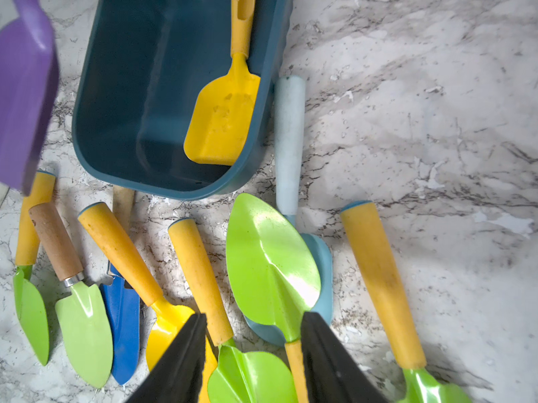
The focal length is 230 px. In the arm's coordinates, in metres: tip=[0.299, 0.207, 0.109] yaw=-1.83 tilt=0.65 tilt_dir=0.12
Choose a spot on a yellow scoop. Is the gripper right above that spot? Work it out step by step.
Yellow scoop: at (220, 122)
Spot straight below the gripper: (280, 283)
Gap right in the image ~ -0.053 m
Gap up in the image ~ 0.133 m
Image right, in the arm's axes = (cos(yaw), sin(yaw)) = (cos(-1.83), sin(-1.83)) = (-0.256, -0.967)
Image up, in the arm's axes = (-sin(yaw), cos(yaw)) = (0.967, -0.256)
Move = gap right * image right + gap up * image up = -0.053 * (-0.256, -0.967) + 0.133 * (0.967, -0.256) = (0.142, 0.017) m
New position = tip + move = (0.299, 0.207) + (0.142, 0.017) = (0.441, 0.224) m
Distance to move = sqrt(0.142**2 + 0.017**2) = 0.143 m
Lined up (within 0.02 m)? 0.143 >= 0.02, so no
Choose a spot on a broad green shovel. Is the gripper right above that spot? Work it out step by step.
Broad green shovel: at (274, 279)
Spot straight below the gripper: (280, 283)
Gap right in the image ~ -0.004 m
Gap up in the image ~ 0.003 m
Image right, in the arm's axes = (cos(yaw), sin(yaw)) = (cos(-1.83), sin(-1.83)) = (-0.256, -0.967)
Image up, in the arm's axes = (-sin(yaw), cos(yaw)) = (0.967, -0.256)
Move = gap right * image right + gap up * image up = -0.004 * (-0.256, -0.967) + 0.003 * (0.967, -0.256) = (0.004, 0.003) m
New position = tip + move = (0.299, 0.207) + (0.004, 0.003) = (0.303, 0.210) m
Distance to move = sqrt(0.004**2 + 0.003**2) = 0.005 m
Lined up (within 0.02 m)? 0.005 < 0.02, so yes
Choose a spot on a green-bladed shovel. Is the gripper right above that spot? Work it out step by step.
Green-bladed shovel: at (81, 314)
Spot straight below the gripper: (280, 283)
Gap right in the image ~ -0.219 m
Gap up in the image ~ -0.046 m
Image right, in the arm's axes = (cos(yaw), sin(yaw)) = (cos(-1.83), sin(-1.83)) = (-0.256, -0.967)
Image up, in the arm's axes = (-sin(yaw), cos(yaw)) = (0.967, -0.256)
Move = gap right * image right + gap up * image up = -0.219 * (-0.256, -0.967) + (-0.046) * (0.967, -0.256) = (0.012, 0.224) m
New position = tip + move = (0.299, 0.207) + (0.012, 0.224) = (0.311, 0.431) m
Distance to move = sqrt(0.012**2 + 0.224**2) = 0.224 m
Lined up (within 0.02 m)? 0.224 >= 0.02, so no
